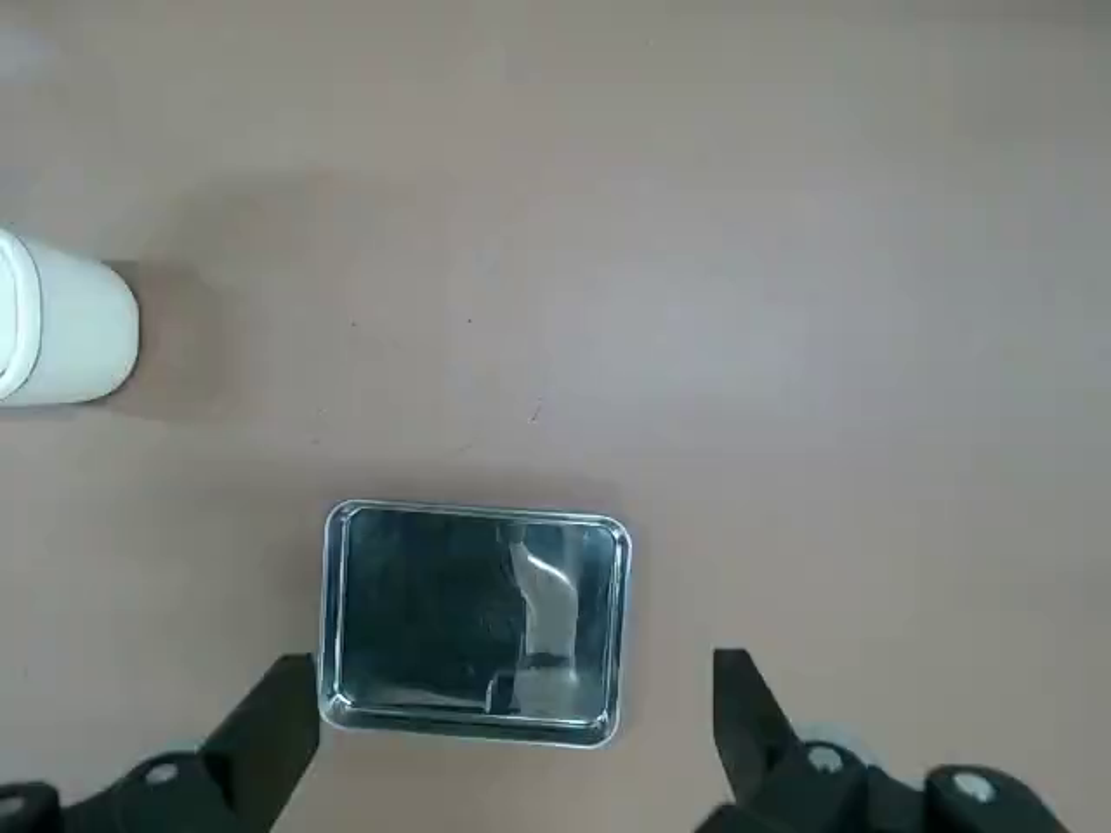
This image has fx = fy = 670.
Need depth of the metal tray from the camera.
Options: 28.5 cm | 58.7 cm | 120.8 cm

58.7 cm

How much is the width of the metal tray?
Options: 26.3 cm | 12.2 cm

26.3 cm

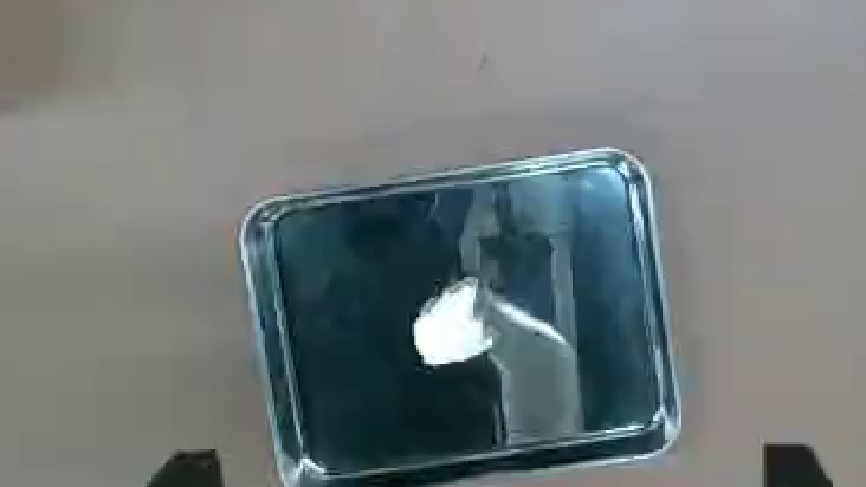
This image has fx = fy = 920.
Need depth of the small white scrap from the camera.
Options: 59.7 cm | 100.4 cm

59.7 cm

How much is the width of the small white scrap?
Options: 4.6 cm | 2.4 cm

4.6 cm

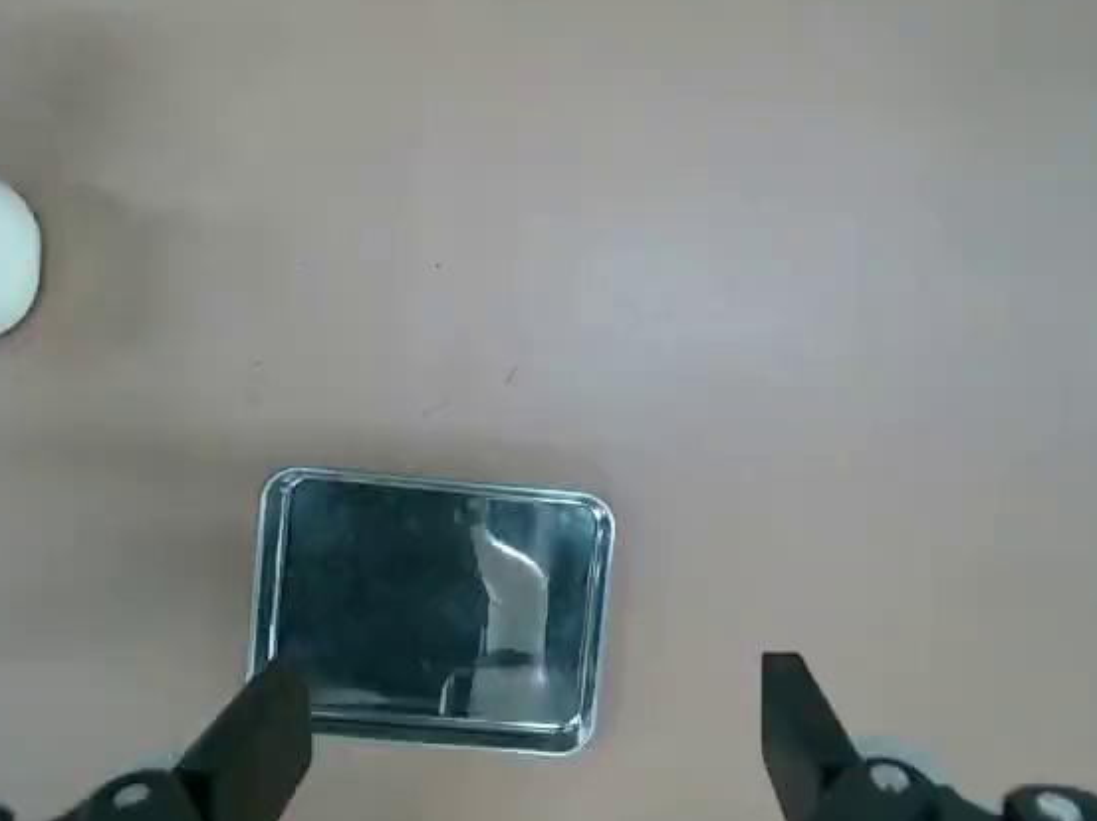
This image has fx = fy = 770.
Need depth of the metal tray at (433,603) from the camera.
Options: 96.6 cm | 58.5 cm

58.5 cm

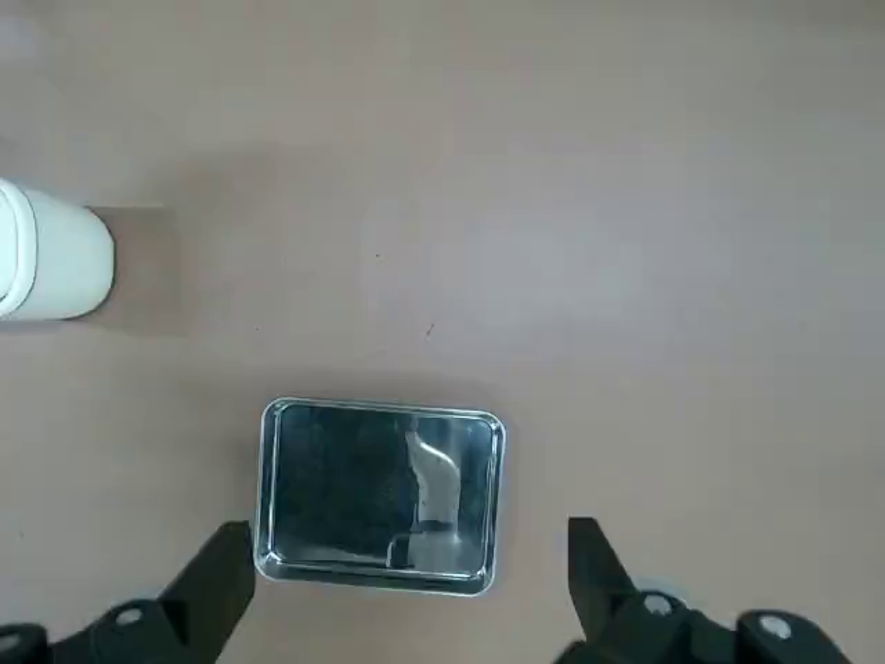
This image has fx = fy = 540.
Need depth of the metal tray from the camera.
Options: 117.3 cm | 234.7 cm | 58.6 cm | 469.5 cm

58.6 cm

